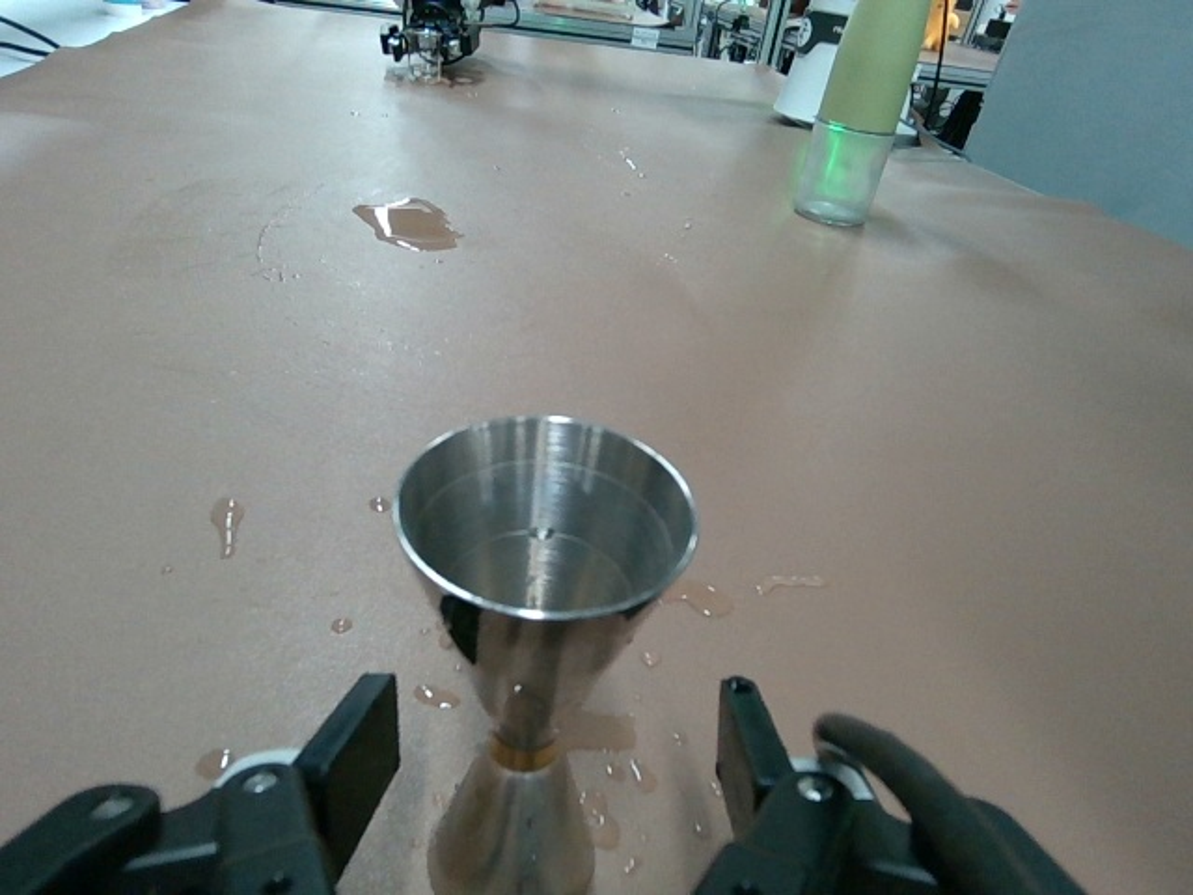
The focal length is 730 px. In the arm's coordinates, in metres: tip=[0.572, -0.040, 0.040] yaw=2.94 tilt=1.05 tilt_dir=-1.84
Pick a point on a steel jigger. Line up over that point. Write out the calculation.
Steel jigger: at (545, 526)
Where the gripper would land: (556, 728)
Gap right in the image ≈ -0.007 m
Gap up in the image ≈ 0.007 m
Image right, in the arm's axes = (cos(yaw), sin(yaw)) = (cos(2.94), sin(2.94)) = (-0.980, 0.200)
Image up, in the arm's axes = (-sin(yaw), cos(yaw)) = (-0.200, -0.980)
Move = gap right × image right + gap up × image up = -0.007 × (-0.980, 0.200) + 0.007 × (-0.200, -0.980) = (0.005, -0.008) m
New position = tip + move = (0.572, -0.040) + (0.005, -0.008) = (0.577, -0.048) m
Length of the move = √(0.005² + (-0.008)²) = 0.009 m
Lined up before moving (within 0.02 m)? 0.009 < 0.02, so yes
